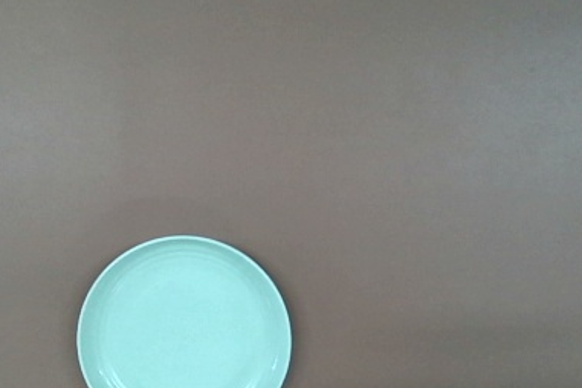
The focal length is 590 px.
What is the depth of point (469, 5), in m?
0.532
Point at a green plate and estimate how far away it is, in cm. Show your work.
Position in the image: (184, 332)
Edge pixels: (78, 340), (291, 340)
Span in pixels = 291 - 78 = 213 px
True span ~ 19.8 cm
Depth = focal length * true span / span in pixels = 590 * 19.8 / 213 = 54.8 cm
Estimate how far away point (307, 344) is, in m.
0.568
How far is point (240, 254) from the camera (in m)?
0.538
